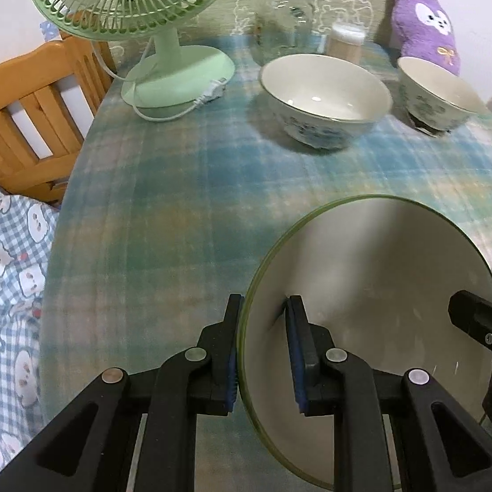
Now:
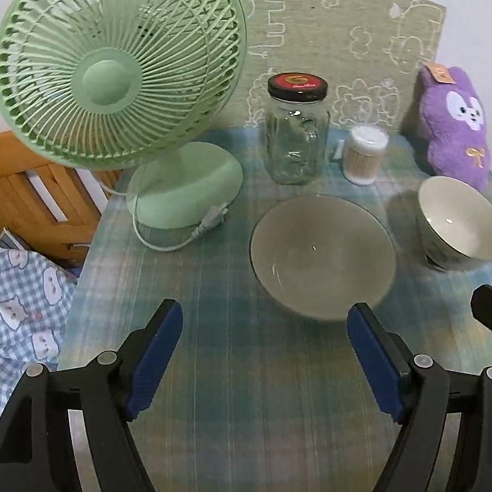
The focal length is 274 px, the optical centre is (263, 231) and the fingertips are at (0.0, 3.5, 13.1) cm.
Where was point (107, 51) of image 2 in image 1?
out of view
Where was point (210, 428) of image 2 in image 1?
[230, 267]
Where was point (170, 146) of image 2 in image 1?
[189, 12]
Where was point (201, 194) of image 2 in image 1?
[198, 76]
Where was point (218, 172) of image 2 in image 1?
[213, 60]
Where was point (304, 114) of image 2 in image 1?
[293, 4]
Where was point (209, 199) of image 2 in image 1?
[206, 79]
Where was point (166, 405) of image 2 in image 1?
[179, 253]
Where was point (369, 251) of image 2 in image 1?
[366, 91]
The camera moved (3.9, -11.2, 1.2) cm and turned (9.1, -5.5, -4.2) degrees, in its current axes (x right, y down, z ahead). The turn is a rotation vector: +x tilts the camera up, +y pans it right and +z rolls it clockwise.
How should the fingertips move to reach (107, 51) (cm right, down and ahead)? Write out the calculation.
Match in image 1: out of view, so can't triangulate
Depth: about 12.9 cm
Right of the camera: about -10.2 cm
Down from the camera: about -11.8 cm
From the fingertips = (right, down, depth) - fingertips = (-10.2, -11.8, 12.9) - (0.0, 3.5, 13.1) = (-10.2, -15.3, -0.2) cm
Between the fingers? no
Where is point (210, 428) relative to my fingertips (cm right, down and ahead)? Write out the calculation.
Match in image 1: (230, 267)
Lens distortion: too large to triangulate
Depth: about 18.8 cm
Right of the camera: about -4.6 cm
Down from the camera: about 17.1 cm
From the fingertips = (right, down, depth) - fingertips = (-4.6, 17.1, 18.8) - (0.0, 3.5, 13.1) = (-4.6, 13.6, 5.7) cm
Between the fingers? no
